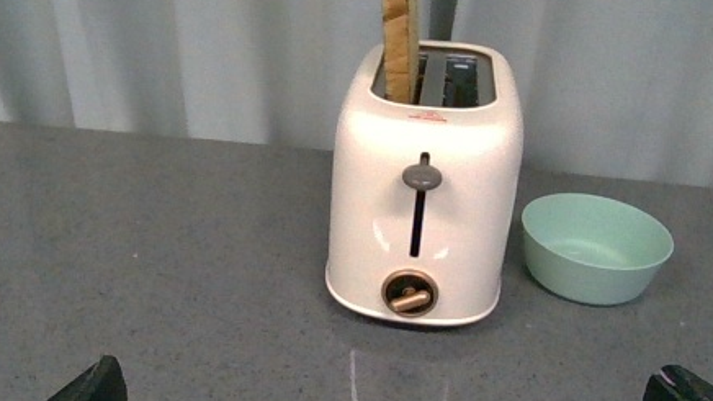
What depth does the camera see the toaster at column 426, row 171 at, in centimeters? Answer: 39.2 centimeters
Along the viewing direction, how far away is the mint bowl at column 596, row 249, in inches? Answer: 23.3 inches
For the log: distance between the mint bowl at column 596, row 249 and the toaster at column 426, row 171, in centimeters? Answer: 27.8 centimeters
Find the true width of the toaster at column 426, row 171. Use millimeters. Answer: 121 millimeters
